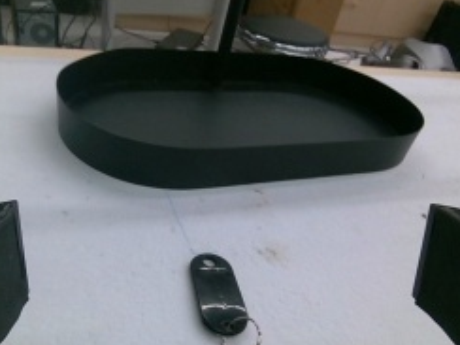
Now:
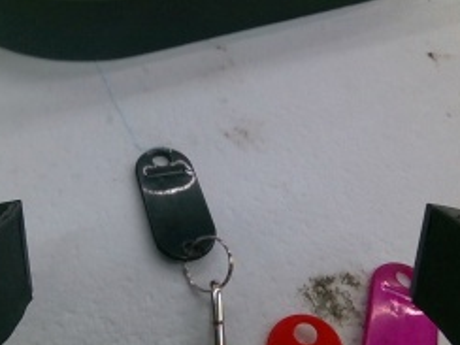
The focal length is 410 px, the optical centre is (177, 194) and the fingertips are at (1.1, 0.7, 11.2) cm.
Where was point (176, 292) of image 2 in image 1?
out of view
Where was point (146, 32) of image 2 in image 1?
[205, 173]
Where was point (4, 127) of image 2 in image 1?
[97, 224]
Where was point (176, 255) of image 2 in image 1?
[217, 329]
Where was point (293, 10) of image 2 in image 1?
[315, 171]
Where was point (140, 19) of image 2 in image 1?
[202, 164]
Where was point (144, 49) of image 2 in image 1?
[201, 185]
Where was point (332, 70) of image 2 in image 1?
[344, 217]
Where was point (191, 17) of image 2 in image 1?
[238, 167]
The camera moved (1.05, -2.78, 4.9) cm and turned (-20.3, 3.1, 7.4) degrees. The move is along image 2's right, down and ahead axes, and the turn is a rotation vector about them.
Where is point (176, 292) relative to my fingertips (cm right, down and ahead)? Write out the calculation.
Match in image 1: out of view, so can't triangulate
Estimated depth ≈ 13.0 cm
Right of the camera = (x − centre x) × depth / focal length = (176 − 177) × 13.0 / 410 = 0.0 cm
Down from the camera = (y − centre y) × depth / focal length = (292 − 194) × 13.0 / 410 = 3.1 cm
Offset = (right, down, depth) − fingertips = (0.0, 3.1, 13.0) − (1.1, 0.7, 11.2) = (-1.1, 2.4, 1.8) cm
Between the fingers? no
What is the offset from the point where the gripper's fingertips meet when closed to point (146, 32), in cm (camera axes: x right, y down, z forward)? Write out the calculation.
Match in image 1: (205, 173)
Lens distortion: small
With the camera's turn undone = (205, 173) rotated by (20.3, -3.1, -7.4) degrees = (171, 16)
Disparity in x = 171 − 146 = 25 px
Pixels from centre = 171 − 177 = -6 px
Depth = (focal length × move right − pixels from centre × move ahead) / disparity = (410 × 1.05 − (-6) × 4.9) / 25 = (430.5 − (-29.4)) / 25 = 459.9 / 25 = 18.4 cm
Right of the camera = (x − centre x) × depth / focal length = (146 − 177) × 18.4 / 410 = -1.4 cm
Down from the camera = (y − centre y) × depth / focal length = (32 − 194) × 18.4 / 410 = -7.3 cm
Offset = (right, down, depth) − fingertips = (-1.4, -7.3, 18.4) − (1.1, 0.7, 11.2) = (-2.5, -8.0, 7.2) cm
Between the fingers? no
